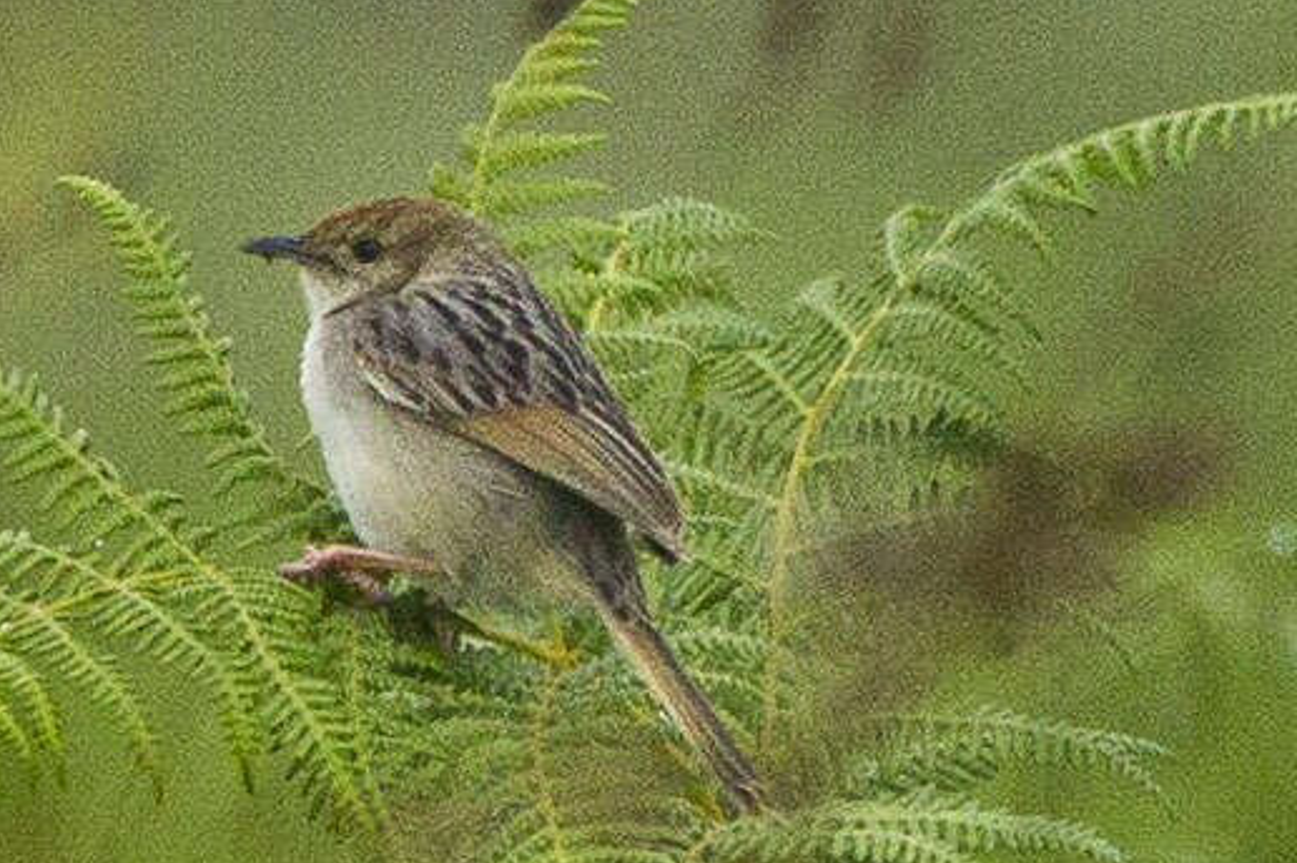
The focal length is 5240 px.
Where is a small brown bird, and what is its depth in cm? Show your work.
Position in the image: (480, 440)
Endpoints: (319, 224), (756, 806)
Apparent size = sqrt((756 - 319)**2 + (806 - 224)**2) = 728 px
True size ~ 7.3 cm
Depth = focal length * true size / apparent size = 5240 * 7.3 / 728 = 52.5 cm
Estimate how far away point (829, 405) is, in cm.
50.4
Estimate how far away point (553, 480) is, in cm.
51.5
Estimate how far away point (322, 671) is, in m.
0.478
